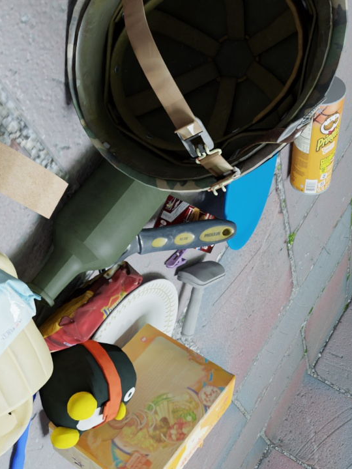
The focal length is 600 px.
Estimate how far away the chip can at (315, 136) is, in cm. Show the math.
Opposite edges: (334, 76), (314, 194)
True size across the view ≈ 20.5 cm
Size in pixels = √((334 − 314)² + (194 − 76)²) = 120 px
Depth = focal length × true size ÷ size in pixels = 600 × 20.5 ÷ 120 = 102.5 cm
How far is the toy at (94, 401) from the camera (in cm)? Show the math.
Opposite edges: (74, 345), (74, 445)
True size across the view ≈ 11.1 cm
Size in pixels = 445 − 345 = 100 px
Depth = focal length × true size ÷ size in pixels = 600 × 11.1 ÷ 100 = 66.6 cm
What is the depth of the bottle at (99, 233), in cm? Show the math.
Opposite edges: (136, 180), (42, 299)
True size across the view ≈ 14.5 cm
Size in pixels = √((136 − 42)² + (299 − 180)²) = 152 px
Depth = focal length × true size ÷ size in pixels = 600 × 14.5 ÷ 152 = 57.2 cm
